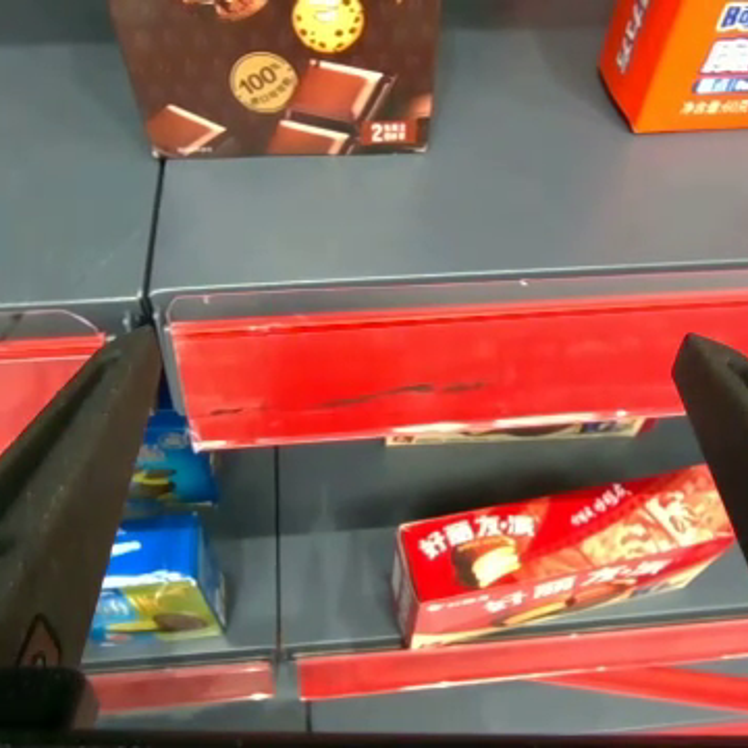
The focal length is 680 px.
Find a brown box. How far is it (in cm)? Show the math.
Location: (266, 75)
Endpoints: (131, 78), (433, 78)
Apparent size = 433 - 131 = 302 px
Actual size ≈ 8.9 cm
Distance from the camera = focal length × actual size / apparent size = 680 × 8.9 / 302 = 20.0 cm
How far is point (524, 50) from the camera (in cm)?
26.1
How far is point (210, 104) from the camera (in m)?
0.207
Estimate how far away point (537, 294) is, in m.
0.192
